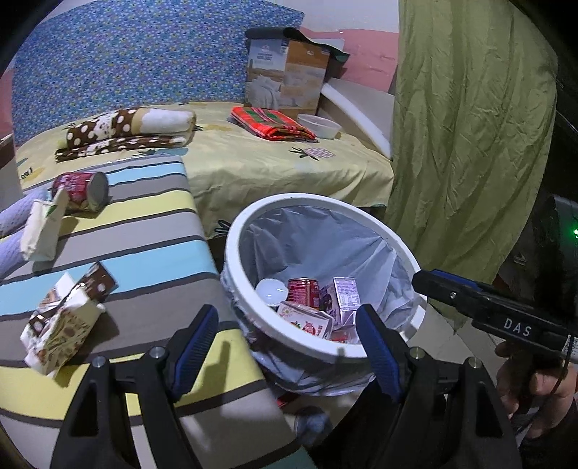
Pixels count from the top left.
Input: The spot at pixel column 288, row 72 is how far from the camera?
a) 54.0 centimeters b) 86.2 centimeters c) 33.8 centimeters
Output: b
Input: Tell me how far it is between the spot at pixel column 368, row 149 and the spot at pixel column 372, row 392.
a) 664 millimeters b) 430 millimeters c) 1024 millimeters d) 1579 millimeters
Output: c
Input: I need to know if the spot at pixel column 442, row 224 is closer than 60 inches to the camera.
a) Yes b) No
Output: a
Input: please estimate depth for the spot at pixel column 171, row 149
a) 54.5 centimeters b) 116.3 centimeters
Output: a
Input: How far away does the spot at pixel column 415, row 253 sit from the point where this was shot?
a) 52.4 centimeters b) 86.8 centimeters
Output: b
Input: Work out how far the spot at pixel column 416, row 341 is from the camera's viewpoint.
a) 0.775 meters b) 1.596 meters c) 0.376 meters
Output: a
